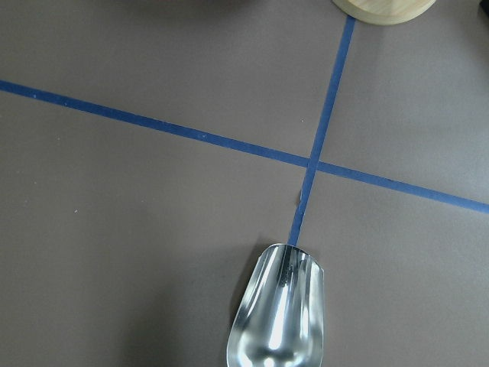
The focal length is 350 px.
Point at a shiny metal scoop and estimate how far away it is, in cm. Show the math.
Location: (277, 325)
Endpoints: (240, 305), (323, 305)
Size in the image = 323 - 240 = 83 px
True size ≈ 8.8 cm
Distance from the camera = focal length * true size / size in the image = 350 * 8.8 / 83 = 37.1 cm
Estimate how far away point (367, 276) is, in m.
0.384
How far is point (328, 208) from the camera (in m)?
0.376
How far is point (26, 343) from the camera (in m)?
0.359
